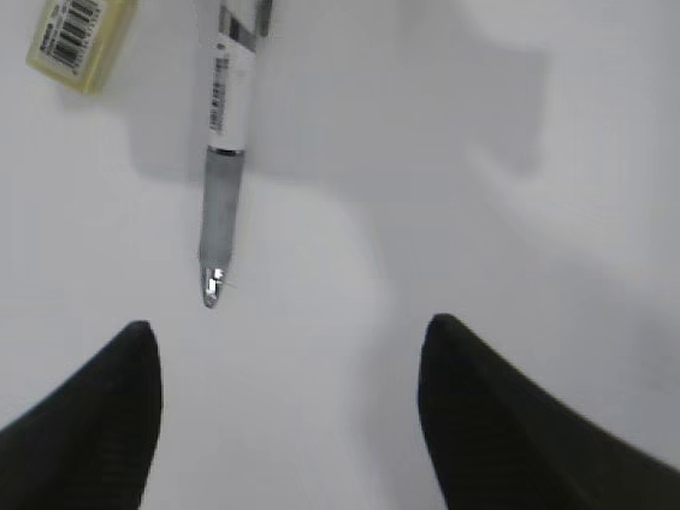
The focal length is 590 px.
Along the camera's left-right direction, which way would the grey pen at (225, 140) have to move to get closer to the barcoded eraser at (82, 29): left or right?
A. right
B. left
B
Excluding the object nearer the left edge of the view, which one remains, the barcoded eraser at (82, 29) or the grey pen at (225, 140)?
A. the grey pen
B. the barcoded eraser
A
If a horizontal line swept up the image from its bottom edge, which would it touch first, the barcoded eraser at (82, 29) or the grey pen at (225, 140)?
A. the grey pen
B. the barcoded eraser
A
